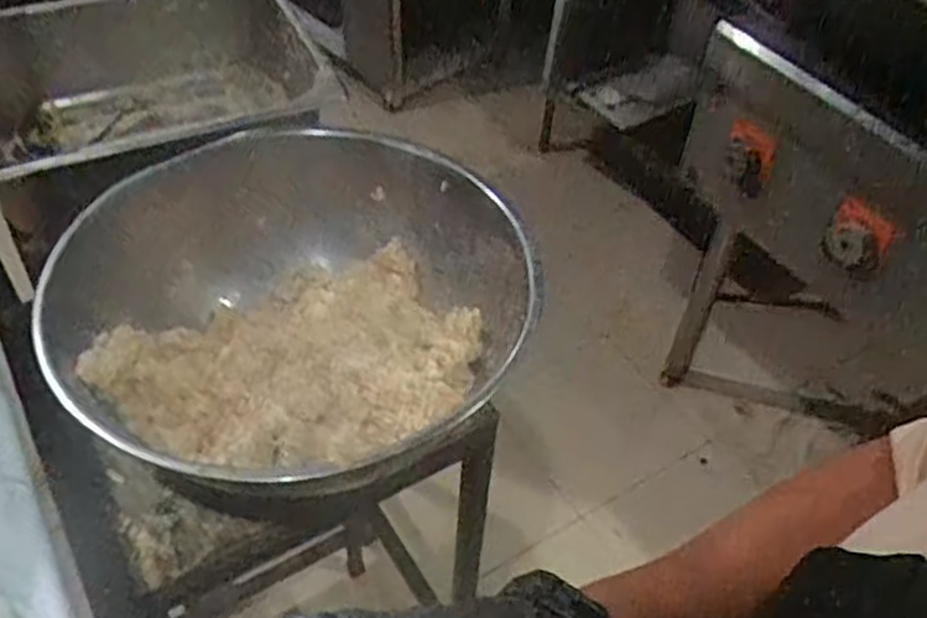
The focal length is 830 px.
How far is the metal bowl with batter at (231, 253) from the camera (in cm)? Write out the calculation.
Edges: (30, 315), (539, 315)
True span ≈ 35.2 cm
Span in the image = 539 − 30 = 509 px
Depth = focal length × true span / span in the image = 830 × 35.2 / 509 = 57.4 cm
